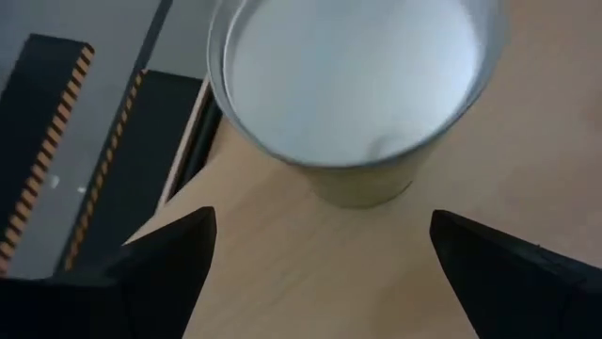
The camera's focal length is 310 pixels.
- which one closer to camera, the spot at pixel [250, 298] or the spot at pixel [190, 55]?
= spot at pixel [250, 298]
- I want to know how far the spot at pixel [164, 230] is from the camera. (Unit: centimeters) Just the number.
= 8.3
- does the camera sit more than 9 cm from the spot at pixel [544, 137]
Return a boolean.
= True
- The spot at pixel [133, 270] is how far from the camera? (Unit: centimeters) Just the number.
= 6.1
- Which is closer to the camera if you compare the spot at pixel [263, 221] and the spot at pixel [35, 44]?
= spot at pixel [263, 221]
